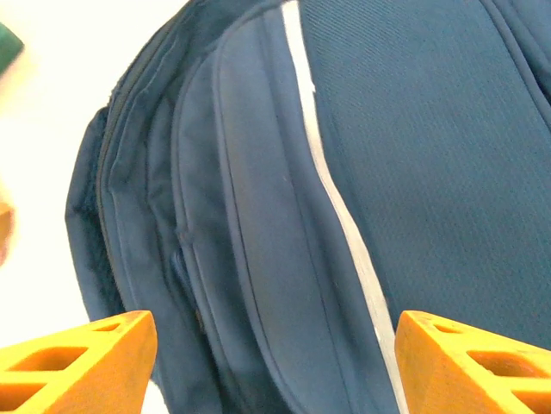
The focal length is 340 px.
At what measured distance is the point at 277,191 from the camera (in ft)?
0.540

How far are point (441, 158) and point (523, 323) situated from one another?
0.081m

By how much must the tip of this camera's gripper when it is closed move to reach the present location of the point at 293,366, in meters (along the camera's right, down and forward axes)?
(0.006, 0.032, 0.049)

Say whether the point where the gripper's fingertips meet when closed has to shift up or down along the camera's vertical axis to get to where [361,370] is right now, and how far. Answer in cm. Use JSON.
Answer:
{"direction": "down", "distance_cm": 3.4}

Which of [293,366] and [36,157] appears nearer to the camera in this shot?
[293,366]

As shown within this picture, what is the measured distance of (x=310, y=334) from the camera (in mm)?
147

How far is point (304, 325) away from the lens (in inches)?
5.82

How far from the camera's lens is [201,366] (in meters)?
0.165

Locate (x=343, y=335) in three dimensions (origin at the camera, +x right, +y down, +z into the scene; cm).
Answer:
(2.9, 5.6, 14.6)

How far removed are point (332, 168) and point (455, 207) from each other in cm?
6.0

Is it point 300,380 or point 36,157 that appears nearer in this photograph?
point 300,380

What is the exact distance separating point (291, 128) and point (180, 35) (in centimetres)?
9.3

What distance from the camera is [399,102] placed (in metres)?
0.173

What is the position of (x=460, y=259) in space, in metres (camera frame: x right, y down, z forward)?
(0.083, 0.024, 0.152)

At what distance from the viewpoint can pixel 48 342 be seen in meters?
0.073

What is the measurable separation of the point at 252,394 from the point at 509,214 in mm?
144

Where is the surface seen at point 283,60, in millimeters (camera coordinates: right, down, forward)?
(4, -79, 183)

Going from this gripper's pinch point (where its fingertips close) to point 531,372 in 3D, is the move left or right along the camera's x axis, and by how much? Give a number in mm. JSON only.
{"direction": "right", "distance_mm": 48}

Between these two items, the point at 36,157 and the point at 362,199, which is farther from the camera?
the point at 36,157

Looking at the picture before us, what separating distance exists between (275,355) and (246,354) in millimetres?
16

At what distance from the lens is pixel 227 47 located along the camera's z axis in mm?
183

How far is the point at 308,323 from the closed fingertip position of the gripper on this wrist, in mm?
58

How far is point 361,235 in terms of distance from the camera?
0.158 m

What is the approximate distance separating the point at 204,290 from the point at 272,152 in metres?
0.074

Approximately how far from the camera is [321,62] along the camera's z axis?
0.183 meters
